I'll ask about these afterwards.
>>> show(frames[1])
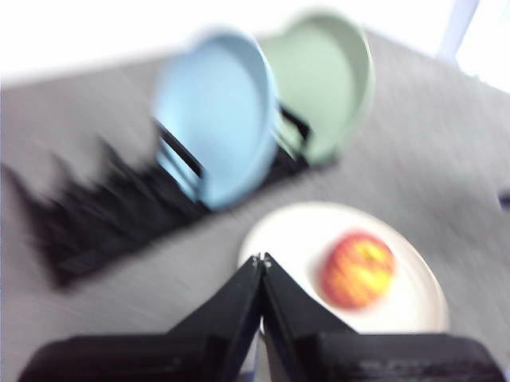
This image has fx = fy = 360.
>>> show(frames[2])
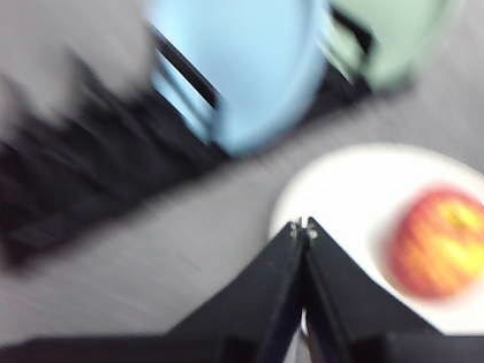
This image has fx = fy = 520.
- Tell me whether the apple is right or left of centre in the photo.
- right
